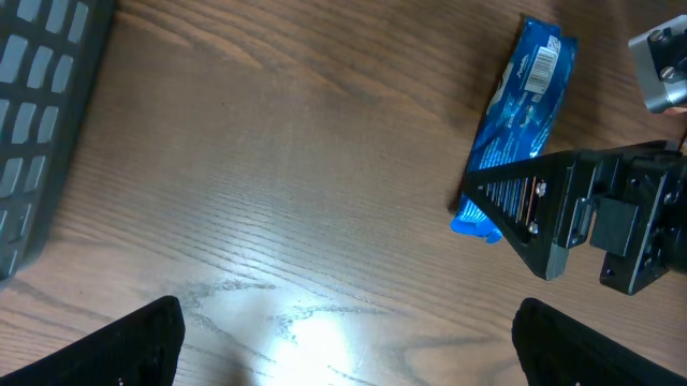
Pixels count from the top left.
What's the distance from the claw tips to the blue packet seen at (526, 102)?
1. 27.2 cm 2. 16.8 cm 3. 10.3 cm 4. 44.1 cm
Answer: 1
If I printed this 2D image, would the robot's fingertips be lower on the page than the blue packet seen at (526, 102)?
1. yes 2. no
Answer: 1
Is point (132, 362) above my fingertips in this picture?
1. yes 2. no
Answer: 2
